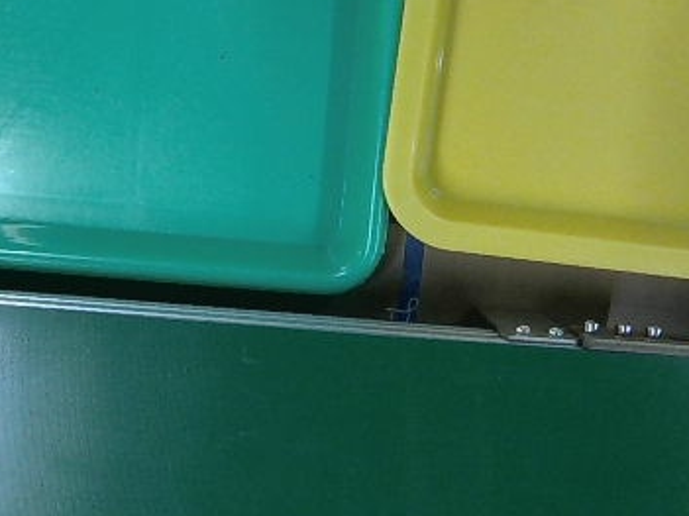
How far from the camera would you say pixel x=503, y=309 is? Use a full sentence.

In this image, the depth of pixel x=503, y=309 is roughly 47.9 centimetres.

Does pixel x=322, y=179 sit beyond the 20 centimetres mark from the camera? True or false?

True.

Estimate how far pixel x=381, y=152 lies from pixel x=552, y=6 in the physical scene. Use a full sentence.

The Euclidean distance from pixel x=552, y=6 to pixel x=381, y=152 measures 11.4 centimetres.

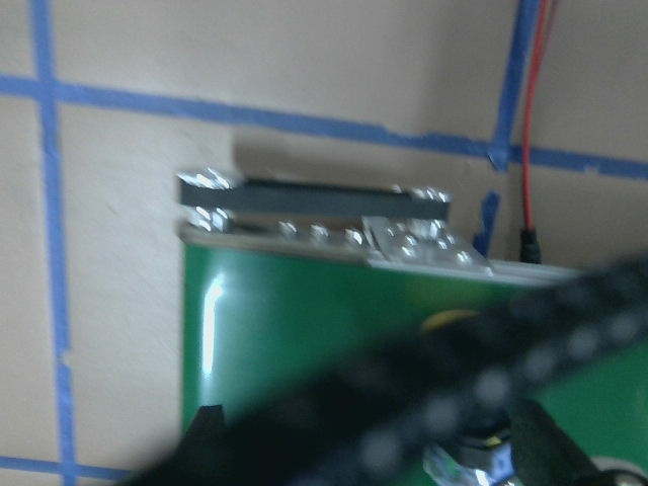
How far from the camera would you say pixel x=132, y=45 is? Use a full sentence.

In this image, the depth of pixel x=132, y=45 is roughly 23.7 centimetres.

Does pixel x=116, y=71 sit beyond the 34 centimetres mark from the camera? True or false?

False.

Estimate how far pixel x=132, y=45 lies from pixel x=490, y=101 in the physical scene. Use a full sentence.

The Euclidean distance from pixel x=490, y=101 to pixel x=132, y=45 measures 18.7 centimetres.

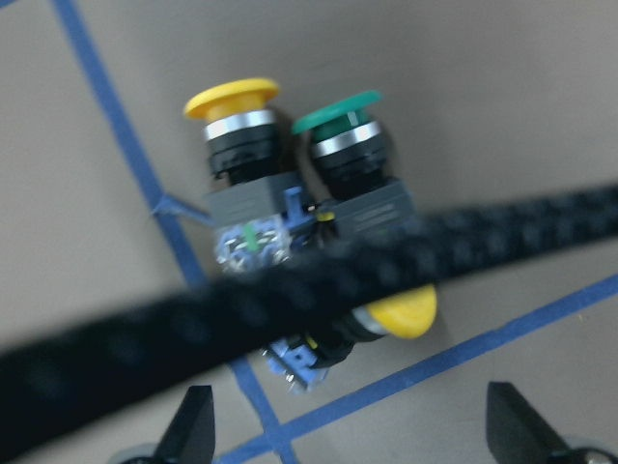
How far from the camera would you say pixel x=558, y=206 is? Use a full sentence.

In this image, the depth of pixel x=558, y=206 is roughly 21.3 centimetres.

Does pixel x=575, y=259 sit beyond the 10 centimetres mark from the camera? True or false?

True.

Estimate how far pixel x=350, y=48 lies from pixel x=104, y=89 in the physical scene. Use a full sentence.

The Euclidean distance from pixel x=104, y=89 to pixel x=350, y=48 measures 11.3 centimetres.

